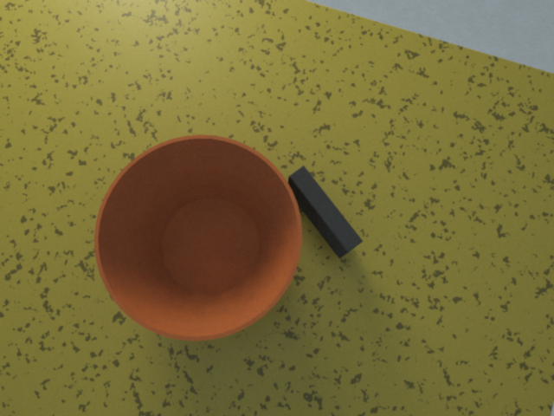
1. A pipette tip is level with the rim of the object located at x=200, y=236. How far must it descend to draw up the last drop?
7.2 cm
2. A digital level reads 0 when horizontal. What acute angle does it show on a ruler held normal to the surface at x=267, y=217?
28°
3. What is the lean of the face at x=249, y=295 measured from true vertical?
27°
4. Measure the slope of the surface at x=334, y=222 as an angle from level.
0°
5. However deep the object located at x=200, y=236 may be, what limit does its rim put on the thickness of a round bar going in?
15.3 cm
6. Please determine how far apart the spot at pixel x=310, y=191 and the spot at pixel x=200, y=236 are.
11.4 cm
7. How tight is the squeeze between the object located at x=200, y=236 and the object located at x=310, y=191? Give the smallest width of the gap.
1.4 cm
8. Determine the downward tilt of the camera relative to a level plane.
78°
